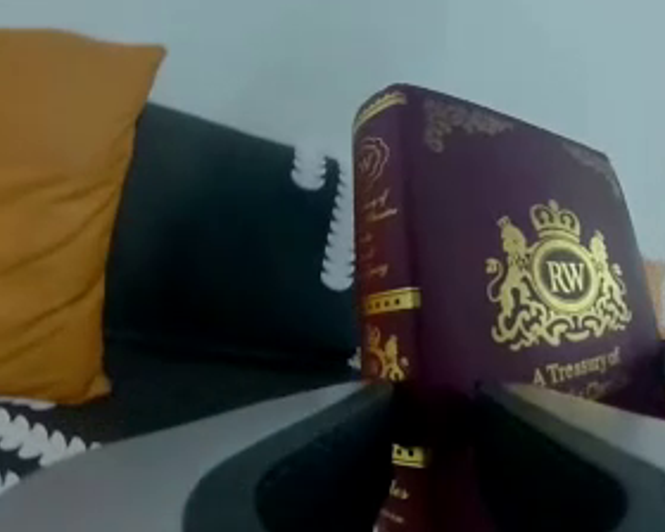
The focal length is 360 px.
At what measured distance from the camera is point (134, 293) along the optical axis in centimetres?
45.4

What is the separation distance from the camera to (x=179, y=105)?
1.544ft

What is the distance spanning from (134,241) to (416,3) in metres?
0.55

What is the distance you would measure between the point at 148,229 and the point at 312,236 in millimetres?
211

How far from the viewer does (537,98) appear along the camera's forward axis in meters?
0.59

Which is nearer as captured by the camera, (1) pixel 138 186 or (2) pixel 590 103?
(1) pixel 138 186

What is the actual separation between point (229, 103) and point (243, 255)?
0.703 feet

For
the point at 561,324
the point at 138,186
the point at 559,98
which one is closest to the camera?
the point at 561,324

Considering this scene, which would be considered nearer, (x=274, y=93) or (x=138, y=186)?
(x=138, y=186)

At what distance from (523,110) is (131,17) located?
0.69m

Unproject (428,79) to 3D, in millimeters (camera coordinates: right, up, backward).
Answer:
(153, 317, -540)

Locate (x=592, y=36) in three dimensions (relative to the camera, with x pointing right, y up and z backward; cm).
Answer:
(57.0, 52.2, -56.5)

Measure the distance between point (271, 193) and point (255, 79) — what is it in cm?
16.9

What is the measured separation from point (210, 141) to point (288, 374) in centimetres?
33.7

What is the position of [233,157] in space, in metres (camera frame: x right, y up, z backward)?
(-0.132, 0.137, -0.464)

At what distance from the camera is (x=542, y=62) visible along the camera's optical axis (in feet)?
1.85

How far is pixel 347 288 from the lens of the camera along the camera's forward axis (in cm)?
54.4

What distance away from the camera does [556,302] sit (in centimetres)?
11.2

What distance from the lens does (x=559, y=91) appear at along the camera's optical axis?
1.962 feet

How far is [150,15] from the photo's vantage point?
0.41 metres

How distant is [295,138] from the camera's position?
52.9 cm

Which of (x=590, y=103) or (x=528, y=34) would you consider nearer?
(x=528, y=34)

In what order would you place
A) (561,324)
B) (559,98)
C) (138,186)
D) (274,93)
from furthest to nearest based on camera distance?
(559,98) → (274,93) → (138,186) → (561,324)
